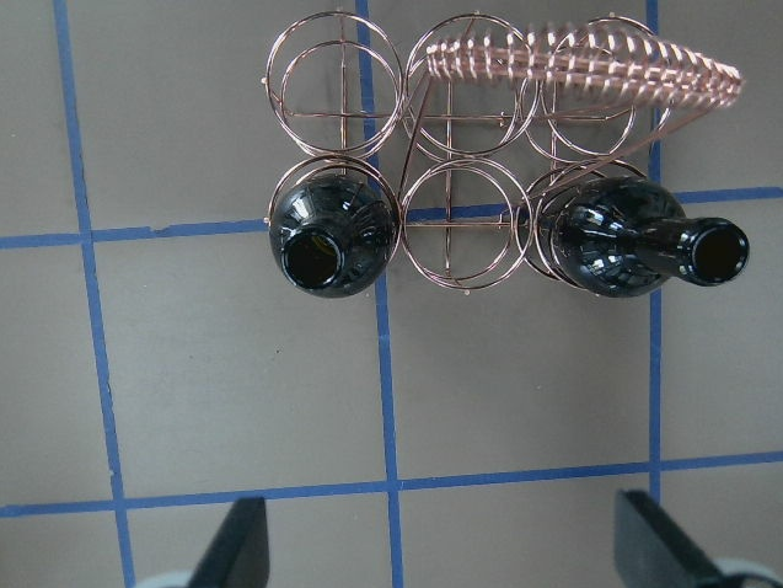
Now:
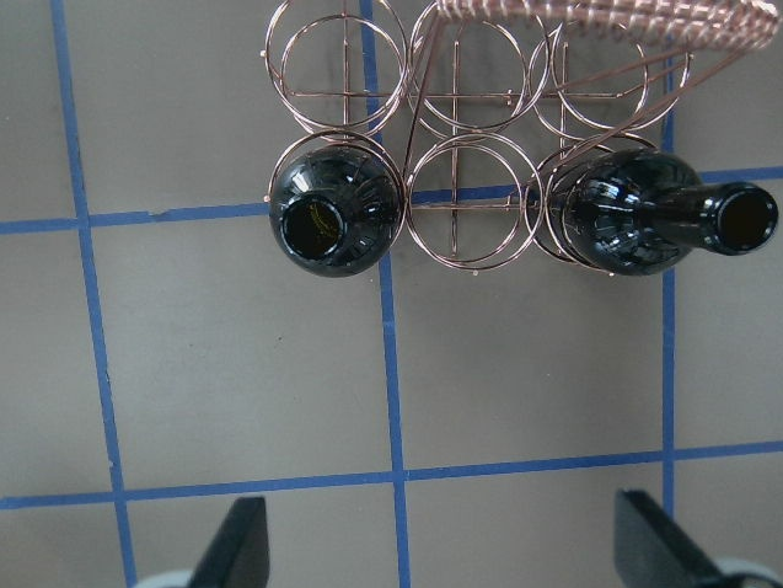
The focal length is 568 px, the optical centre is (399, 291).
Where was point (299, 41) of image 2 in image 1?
[298, 64]
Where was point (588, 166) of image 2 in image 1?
[577, 190]
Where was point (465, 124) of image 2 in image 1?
[458, 150]
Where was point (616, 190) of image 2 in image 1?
[601, 217]
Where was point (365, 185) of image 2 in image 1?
[362, 211]
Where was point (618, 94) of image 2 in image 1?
[607, 117]
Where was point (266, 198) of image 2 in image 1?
[266, 219]
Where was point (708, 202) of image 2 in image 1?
[684, 235]
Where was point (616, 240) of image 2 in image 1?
[601, 264]
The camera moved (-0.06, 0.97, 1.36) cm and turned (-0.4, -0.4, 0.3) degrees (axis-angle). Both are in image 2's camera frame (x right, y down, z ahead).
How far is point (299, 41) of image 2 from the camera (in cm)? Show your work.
Match in image 1: (298, 64)
Lens distortion: small
Without the rotation = (298, 64) rotated by (0.4, 0.4, -0.3) degrees = (301, 60)
Disparity in y = 60 - 41 = 19 px
Pixels from centre = 60 - 291 = -231 px
Depth = (focal length · move down - pixels from centre · move ahead) / disparity = (568 · 0.97 - (-231) · 1.36) / 19 = (550.96 - (-314.16)) / 19 = 865.12 / 19 = 45.5 cm
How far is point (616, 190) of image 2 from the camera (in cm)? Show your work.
Match in image 1: (601, 217)
Lens distortion: small
Without the rotation = (601, 217) rotated by (0.4, 0.4, -0.3) degrees = (605, 212)
Disparity in y = 212 - 190 = 22 px
Pixels from centre = 212 - 291 = -79 px
Depth = (focal length · move down - pixels from centre · move ahead) / disparity = (568 · 0.97 - (-79) · 1.36) / 22 = (550.96 - (-107.44)) / 22 = 658.4 / 22 = 29.9 cm
